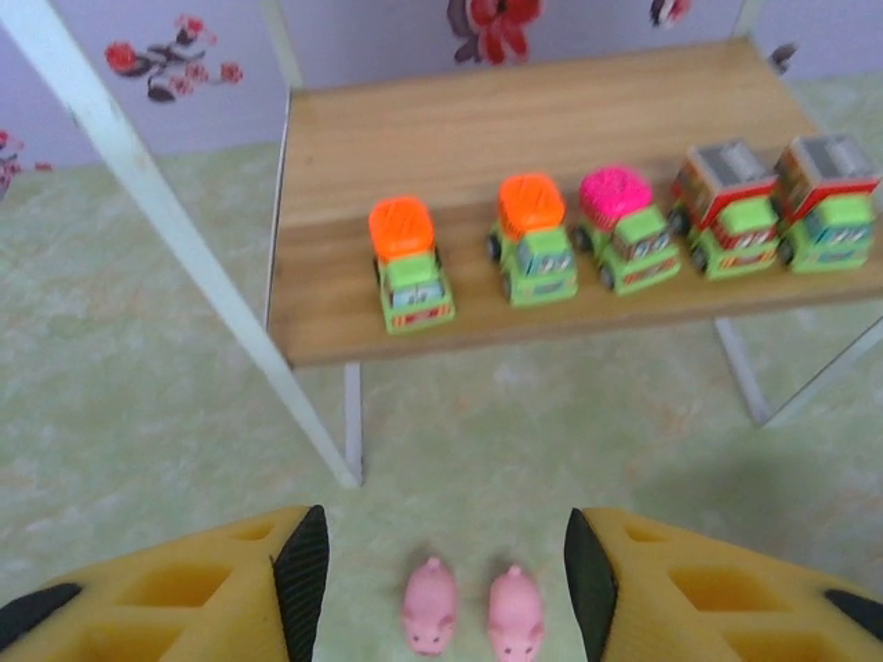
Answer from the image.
Q: Estimate the distance between the fingertips and the small rounded pink plastic pig near (431, 593). Give it in cm.
A: 24.0 cm
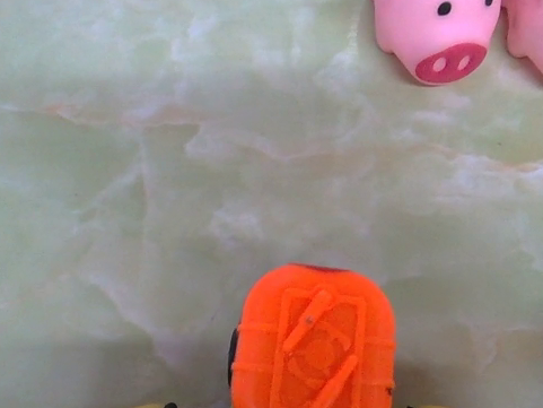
Q: Estimate the distance between the fingertips and the orange-topped toy near (316, 329). Give it in cm.
A: 3.6 cm
